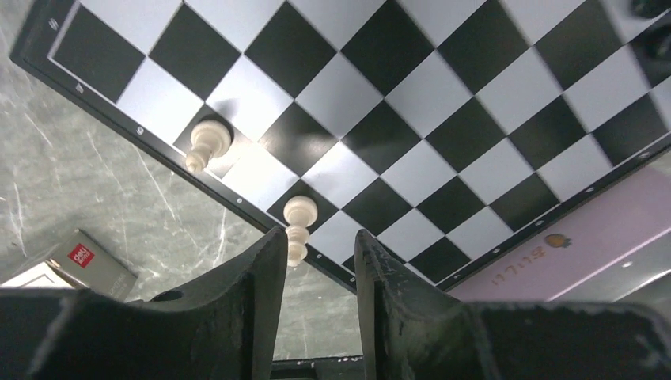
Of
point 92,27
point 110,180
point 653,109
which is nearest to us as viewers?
point 92,27

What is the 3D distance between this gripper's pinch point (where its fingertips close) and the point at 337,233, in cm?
6.8

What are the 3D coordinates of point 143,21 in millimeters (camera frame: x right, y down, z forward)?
(-85, -76, 150)

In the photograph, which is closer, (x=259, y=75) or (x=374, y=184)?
(x=259, y=75)

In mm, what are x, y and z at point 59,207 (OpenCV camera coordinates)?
(-179, 10, 221)

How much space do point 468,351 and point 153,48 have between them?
0.175 metres

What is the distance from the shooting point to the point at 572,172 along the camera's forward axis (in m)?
0.195

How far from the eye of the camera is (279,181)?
0.195 m

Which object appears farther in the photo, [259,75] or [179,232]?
[179,232]

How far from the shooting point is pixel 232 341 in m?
0.072

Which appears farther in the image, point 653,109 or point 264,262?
point 653,109

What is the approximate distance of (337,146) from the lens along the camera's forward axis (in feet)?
0.602

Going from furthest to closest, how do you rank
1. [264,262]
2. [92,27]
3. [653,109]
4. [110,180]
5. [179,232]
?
[179,232] > [110,180] > [653,109] > [92,27] > [264,262]

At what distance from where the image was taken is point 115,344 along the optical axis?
3.9 centimetres

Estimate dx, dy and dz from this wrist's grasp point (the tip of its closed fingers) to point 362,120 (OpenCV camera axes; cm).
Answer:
(2.0, -5.4, 2.7)

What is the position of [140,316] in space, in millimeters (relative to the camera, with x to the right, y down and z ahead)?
(-24, 15, 41)

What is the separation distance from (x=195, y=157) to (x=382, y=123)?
0.303ft

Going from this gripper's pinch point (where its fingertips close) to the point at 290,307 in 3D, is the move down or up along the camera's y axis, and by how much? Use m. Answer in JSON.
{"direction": "down", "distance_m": 0.076}

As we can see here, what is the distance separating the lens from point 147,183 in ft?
0.697

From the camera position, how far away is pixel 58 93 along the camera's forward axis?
6.54 inches

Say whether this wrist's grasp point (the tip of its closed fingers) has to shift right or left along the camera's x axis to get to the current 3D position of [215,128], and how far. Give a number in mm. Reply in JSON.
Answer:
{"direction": "left", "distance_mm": 53}

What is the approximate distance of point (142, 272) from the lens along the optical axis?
0.829 ft

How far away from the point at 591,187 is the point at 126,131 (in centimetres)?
26.4

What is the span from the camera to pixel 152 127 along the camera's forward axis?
0.176m

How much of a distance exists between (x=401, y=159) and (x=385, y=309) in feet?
0.428

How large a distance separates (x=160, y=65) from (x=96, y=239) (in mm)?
146

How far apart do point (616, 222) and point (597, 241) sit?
0.047 feet
